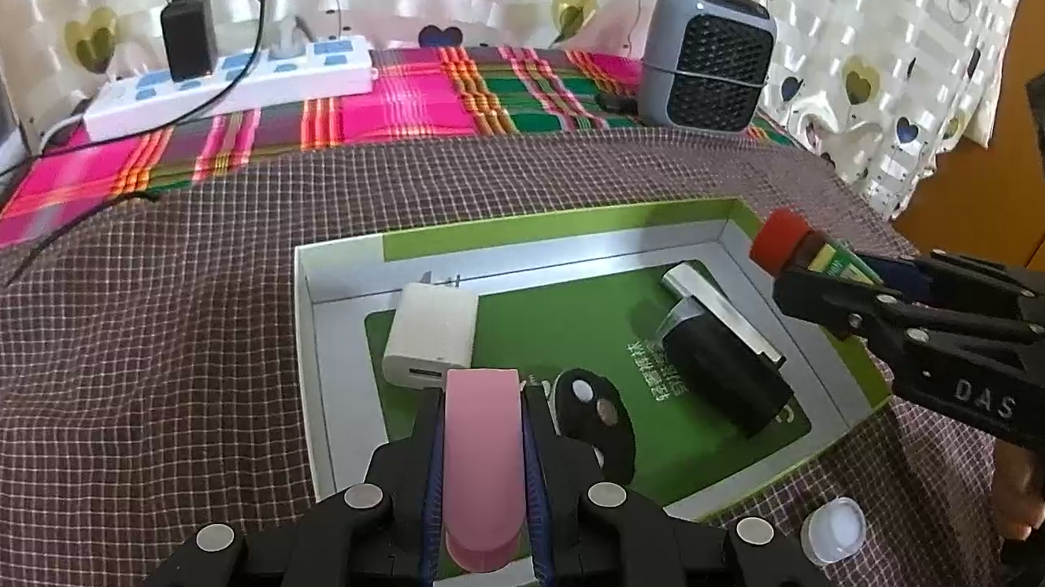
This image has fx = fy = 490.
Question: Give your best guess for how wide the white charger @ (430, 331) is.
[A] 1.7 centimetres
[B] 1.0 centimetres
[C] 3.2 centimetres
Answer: [C]

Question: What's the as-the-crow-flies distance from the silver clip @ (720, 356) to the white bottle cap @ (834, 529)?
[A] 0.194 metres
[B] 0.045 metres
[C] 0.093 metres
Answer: [C]

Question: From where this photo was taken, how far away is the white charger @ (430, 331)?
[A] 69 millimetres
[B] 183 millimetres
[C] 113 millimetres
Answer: [B]

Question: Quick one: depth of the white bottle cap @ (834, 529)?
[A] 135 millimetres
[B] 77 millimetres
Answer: [A]

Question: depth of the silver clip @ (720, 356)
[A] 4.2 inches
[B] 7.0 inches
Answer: [B]

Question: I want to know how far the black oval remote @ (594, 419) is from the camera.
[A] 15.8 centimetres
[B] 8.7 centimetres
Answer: [A]

